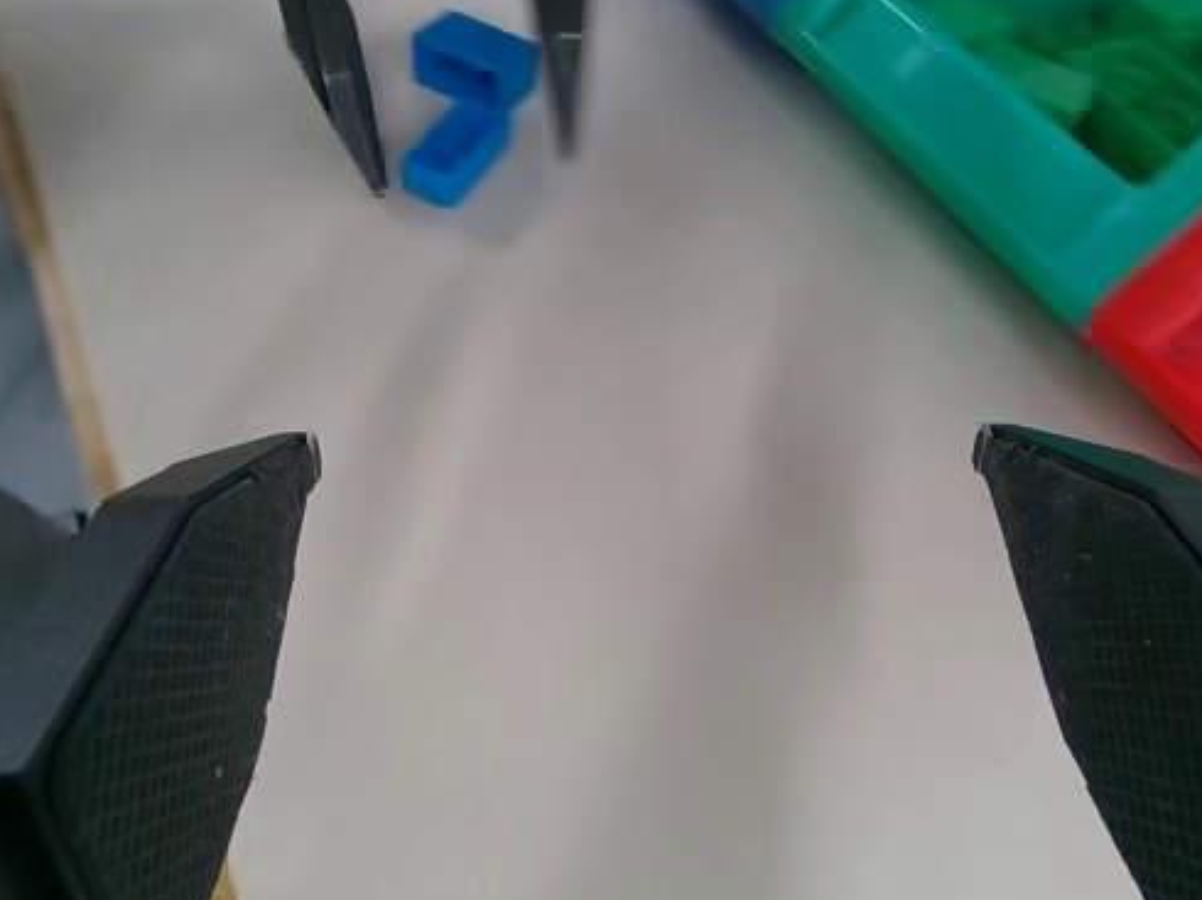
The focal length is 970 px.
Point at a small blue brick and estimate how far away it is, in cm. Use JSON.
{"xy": [469, 60], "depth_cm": 26.7}
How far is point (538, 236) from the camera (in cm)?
25.2
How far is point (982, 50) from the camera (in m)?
0.258
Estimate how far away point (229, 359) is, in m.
0.220
